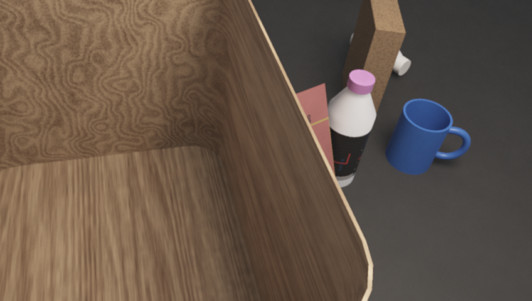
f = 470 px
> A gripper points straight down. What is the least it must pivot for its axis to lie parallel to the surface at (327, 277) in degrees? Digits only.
0
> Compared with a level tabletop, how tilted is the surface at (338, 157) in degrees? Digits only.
90
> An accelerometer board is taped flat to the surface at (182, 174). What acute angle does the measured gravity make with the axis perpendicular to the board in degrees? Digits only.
0
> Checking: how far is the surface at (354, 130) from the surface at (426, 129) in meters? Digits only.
0.116
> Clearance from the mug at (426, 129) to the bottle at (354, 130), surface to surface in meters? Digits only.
0.059
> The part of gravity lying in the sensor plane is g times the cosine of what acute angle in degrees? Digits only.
46
